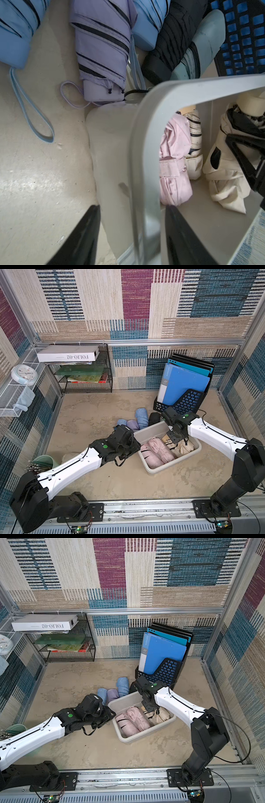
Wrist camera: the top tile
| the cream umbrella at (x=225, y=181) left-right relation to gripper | right |
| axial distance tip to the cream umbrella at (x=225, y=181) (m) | 0.127 |
